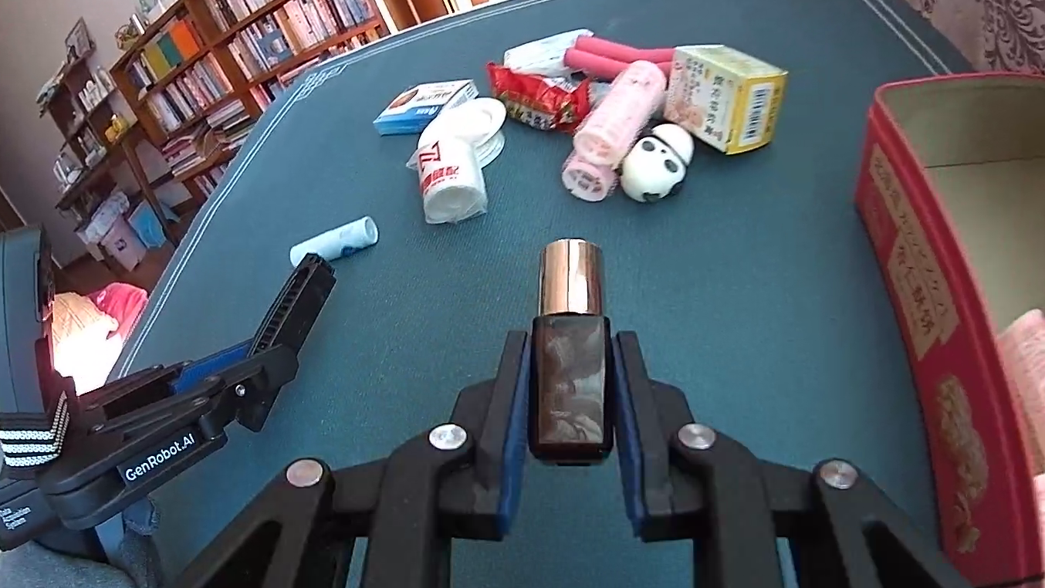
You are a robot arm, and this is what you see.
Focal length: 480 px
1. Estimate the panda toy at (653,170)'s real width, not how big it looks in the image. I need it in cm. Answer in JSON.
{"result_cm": 3.1}
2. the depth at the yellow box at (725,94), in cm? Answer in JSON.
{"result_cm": 22.7}
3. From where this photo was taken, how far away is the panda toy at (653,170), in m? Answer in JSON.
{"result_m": 0.236}
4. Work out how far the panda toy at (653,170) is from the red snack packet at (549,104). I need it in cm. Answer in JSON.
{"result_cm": 10.7}
